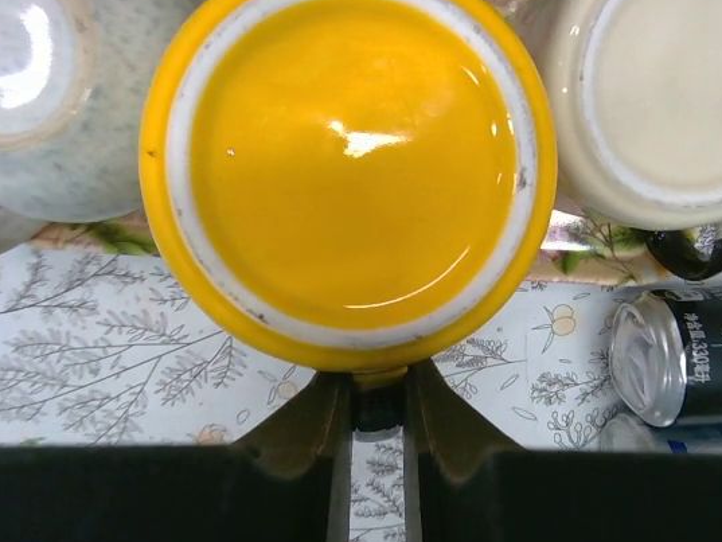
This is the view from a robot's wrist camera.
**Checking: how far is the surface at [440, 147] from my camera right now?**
approximately 10.0 centimeters

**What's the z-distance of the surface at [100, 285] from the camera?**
approximately 24.3 centimeters

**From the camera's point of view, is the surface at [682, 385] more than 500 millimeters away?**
no

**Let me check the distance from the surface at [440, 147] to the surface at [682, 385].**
approximately 15.2 centimeters

